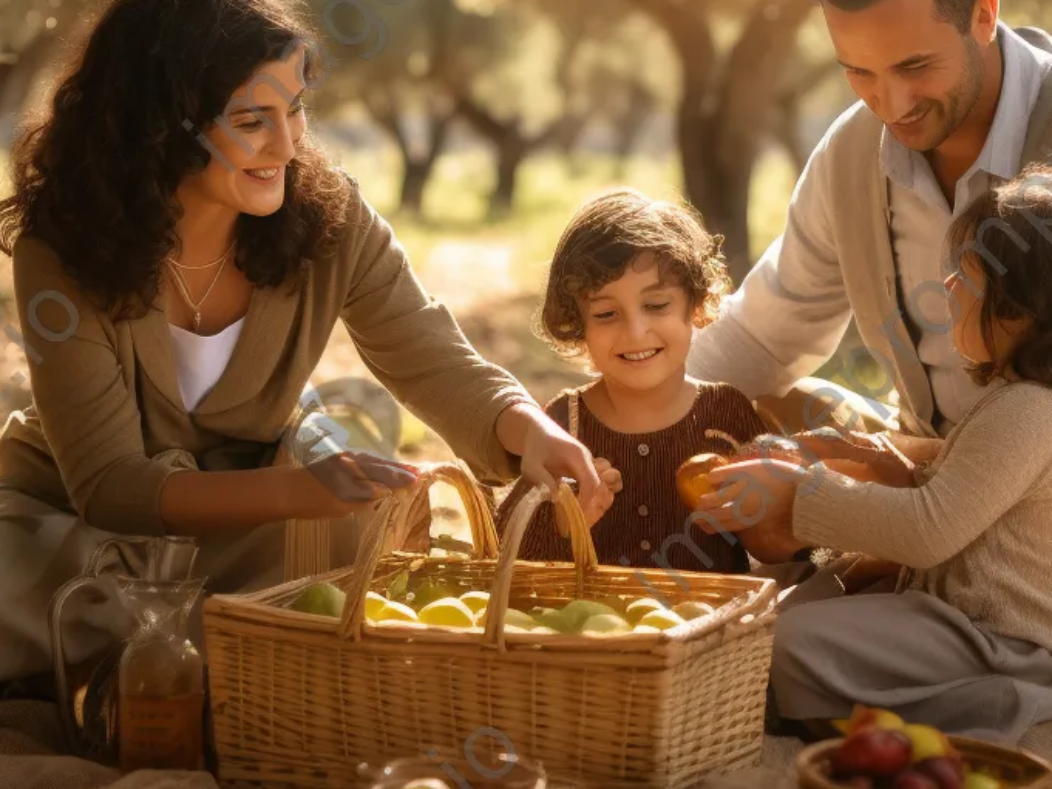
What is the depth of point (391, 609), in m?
3.87
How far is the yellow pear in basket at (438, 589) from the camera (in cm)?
428.5
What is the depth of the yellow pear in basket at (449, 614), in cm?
385.0
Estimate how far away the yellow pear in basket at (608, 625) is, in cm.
371.7
